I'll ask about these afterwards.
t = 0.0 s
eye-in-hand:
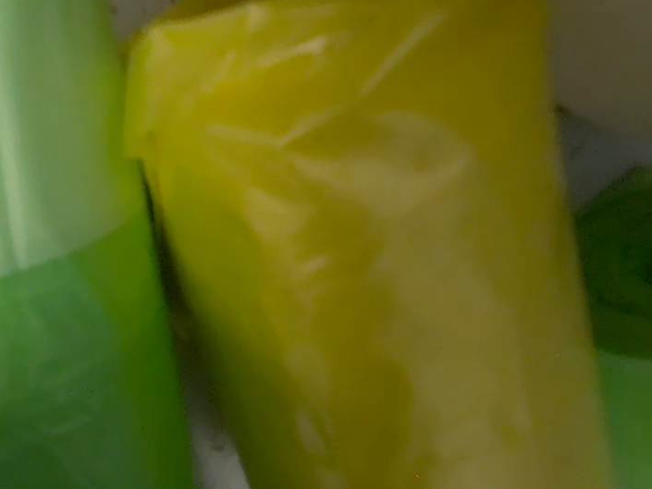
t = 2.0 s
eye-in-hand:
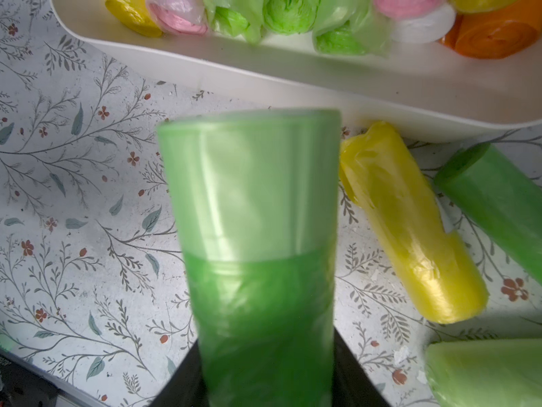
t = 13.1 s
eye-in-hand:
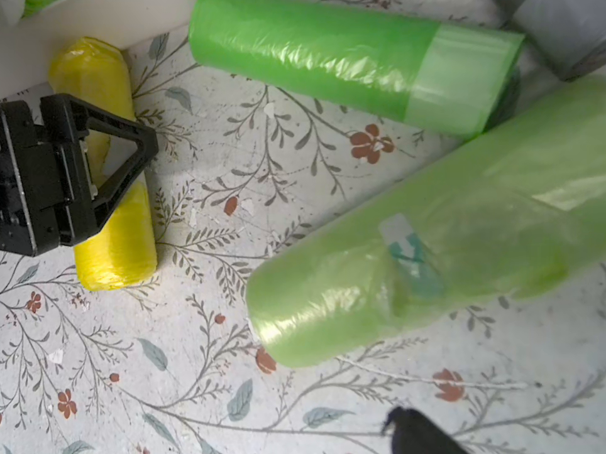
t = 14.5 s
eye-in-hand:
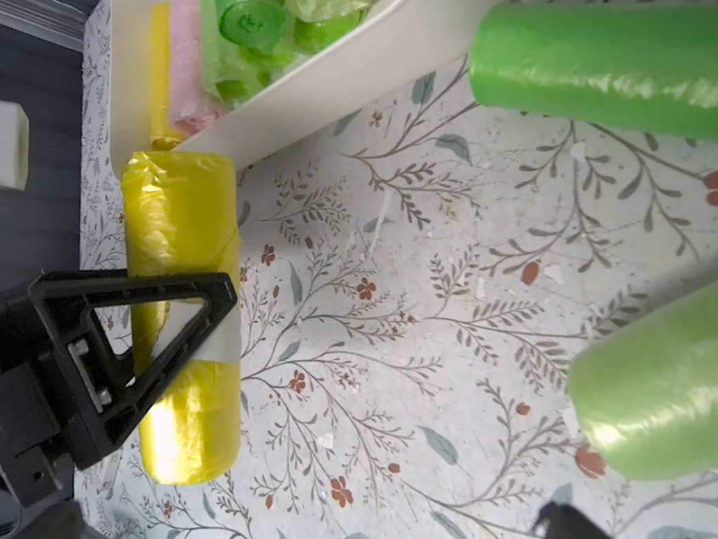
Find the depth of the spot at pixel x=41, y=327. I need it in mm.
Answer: 157
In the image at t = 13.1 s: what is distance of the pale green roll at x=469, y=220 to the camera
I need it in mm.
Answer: 165
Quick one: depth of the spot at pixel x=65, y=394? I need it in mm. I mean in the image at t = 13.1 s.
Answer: 271
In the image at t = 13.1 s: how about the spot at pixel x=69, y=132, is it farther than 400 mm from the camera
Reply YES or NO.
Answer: NO
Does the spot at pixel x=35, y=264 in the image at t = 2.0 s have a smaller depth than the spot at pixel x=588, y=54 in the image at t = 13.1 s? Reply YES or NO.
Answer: NO
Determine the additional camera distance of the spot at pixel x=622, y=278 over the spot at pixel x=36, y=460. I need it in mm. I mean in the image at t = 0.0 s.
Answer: 69
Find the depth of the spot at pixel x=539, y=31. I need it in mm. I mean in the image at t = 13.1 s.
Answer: 182
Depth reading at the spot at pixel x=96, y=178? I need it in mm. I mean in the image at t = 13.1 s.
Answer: 202
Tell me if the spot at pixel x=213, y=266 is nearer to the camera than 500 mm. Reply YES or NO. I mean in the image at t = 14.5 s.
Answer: YES
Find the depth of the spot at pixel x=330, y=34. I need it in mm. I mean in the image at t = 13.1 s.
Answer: 195
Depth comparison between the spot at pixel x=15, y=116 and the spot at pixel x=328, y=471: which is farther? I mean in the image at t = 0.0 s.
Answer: spot at pixel x=328, y=471
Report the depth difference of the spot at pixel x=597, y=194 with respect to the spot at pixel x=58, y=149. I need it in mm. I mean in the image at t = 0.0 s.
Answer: 90
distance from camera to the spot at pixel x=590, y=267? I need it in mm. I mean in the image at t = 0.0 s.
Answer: 135
